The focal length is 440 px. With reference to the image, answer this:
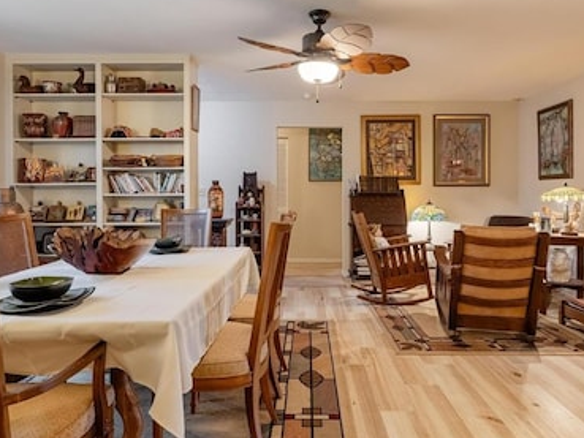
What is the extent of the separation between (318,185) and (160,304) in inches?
222

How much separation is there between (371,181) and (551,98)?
240cm

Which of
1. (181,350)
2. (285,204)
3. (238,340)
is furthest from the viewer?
(285,204)

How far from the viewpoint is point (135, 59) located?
4.05m

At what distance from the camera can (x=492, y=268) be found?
3199 millimetres

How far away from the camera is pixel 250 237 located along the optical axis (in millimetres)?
5566

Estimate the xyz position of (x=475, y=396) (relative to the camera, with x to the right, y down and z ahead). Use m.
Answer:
(1.03, 0.98, 2.50)

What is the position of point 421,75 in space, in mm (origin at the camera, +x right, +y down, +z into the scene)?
(1408, -1567, 4574)

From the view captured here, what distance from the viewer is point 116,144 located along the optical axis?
4.42 meters

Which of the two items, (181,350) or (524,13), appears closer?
(181,350)

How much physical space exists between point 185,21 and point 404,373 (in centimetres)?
286

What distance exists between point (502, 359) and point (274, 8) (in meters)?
2.83

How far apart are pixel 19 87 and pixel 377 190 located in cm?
418

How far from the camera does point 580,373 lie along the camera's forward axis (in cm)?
279

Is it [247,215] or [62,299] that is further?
[247,215]

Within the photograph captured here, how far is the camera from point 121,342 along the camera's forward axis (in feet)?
4.57

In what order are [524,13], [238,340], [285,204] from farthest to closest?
[285,204], [524,13], [238,340]

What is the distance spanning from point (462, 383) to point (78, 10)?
3494mm

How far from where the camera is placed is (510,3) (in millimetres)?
2728

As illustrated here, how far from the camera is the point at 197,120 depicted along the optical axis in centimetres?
440

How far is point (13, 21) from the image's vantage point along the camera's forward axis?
3.17 metres

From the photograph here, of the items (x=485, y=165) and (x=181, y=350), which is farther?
(x=485, y=165)

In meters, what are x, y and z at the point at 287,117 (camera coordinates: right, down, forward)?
(-0.06, -1.41, 5.93)
